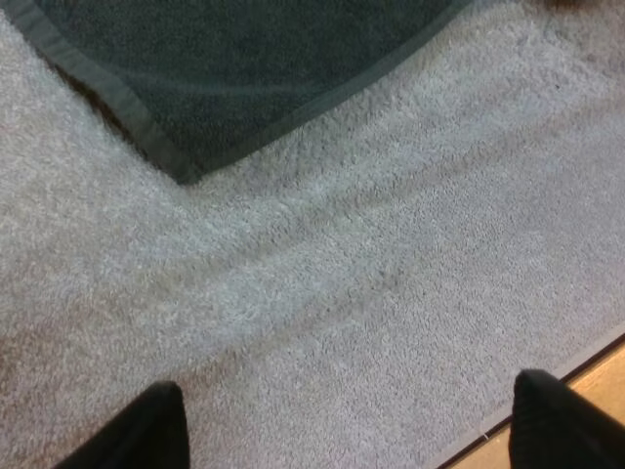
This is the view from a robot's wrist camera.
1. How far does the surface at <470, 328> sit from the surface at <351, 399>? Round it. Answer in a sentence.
A string stretched from the surface at <351, 399> to the surface at <470, 328> would measure 0.08 m.
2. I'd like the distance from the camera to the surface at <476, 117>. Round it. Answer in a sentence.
Looking through the camera, the surface at <476, 117> is about 0.35 m away.
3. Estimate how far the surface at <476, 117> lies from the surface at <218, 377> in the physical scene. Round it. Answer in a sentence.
The real-world distance between the surface at <218, 377> and the surface at <476, 117> is approximately 0.20 m.
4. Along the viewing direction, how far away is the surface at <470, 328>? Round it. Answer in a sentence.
The camera is separated from the surface at <470, 328> by 0.33 m.
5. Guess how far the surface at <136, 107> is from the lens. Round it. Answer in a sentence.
The surface at <136, 107> appears at a camera distance of 0.28 m.
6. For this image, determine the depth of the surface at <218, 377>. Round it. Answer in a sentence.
Judging by eye, the surface at <218, 377> is 0.28 m from the camera.
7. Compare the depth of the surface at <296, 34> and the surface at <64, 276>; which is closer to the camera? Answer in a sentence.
When the surface at <296, 34> and the surface at <64, 276> are compared by distance to the camera, the closer is the surface at <64, 276>.
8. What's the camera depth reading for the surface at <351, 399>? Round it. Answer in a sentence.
The surface at <351, 399> has a depth from the camera of 0.30 m.
